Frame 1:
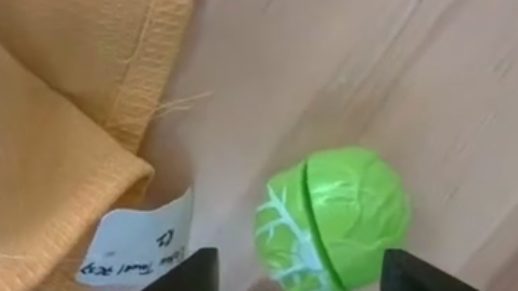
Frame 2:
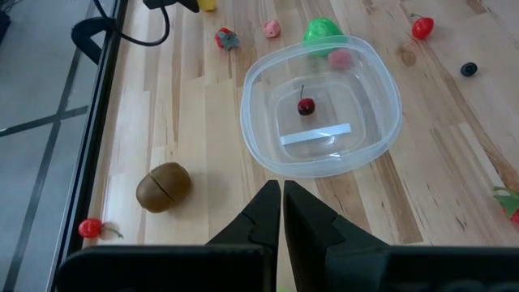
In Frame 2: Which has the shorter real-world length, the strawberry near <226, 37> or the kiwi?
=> The strawberry
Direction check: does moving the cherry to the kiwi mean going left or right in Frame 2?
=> Left
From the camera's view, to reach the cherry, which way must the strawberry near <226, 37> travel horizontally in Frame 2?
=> Right
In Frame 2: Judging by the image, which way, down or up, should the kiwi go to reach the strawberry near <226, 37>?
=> Up
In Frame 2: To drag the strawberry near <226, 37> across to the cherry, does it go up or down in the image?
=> Down
